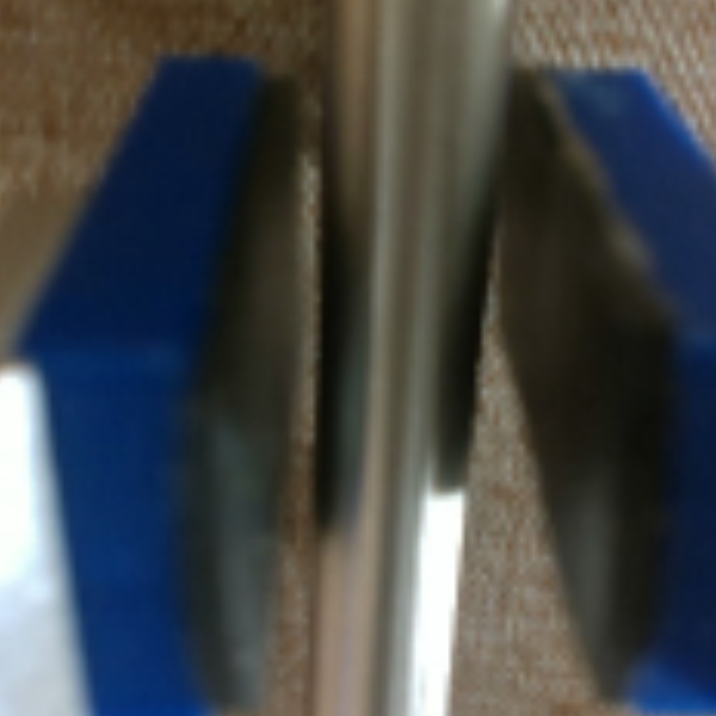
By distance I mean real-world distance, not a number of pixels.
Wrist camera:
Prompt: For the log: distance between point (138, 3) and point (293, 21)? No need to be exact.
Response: 5 cm

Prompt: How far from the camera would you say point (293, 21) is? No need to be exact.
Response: 26 cm

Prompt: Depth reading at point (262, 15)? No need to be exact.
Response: 26 cm

